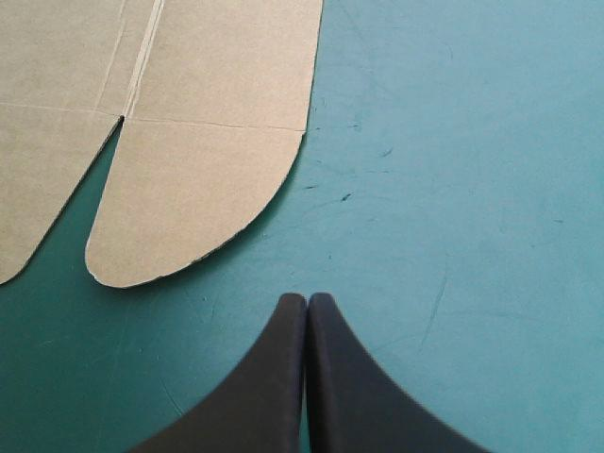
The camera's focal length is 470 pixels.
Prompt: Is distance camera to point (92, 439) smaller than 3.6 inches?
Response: No

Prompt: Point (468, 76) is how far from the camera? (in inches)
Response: 10.0

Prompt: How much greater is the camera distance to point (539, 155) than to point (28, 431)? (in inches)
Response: 1.3

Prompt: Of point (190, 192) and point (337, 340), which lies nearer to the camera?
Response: point (337, 340)

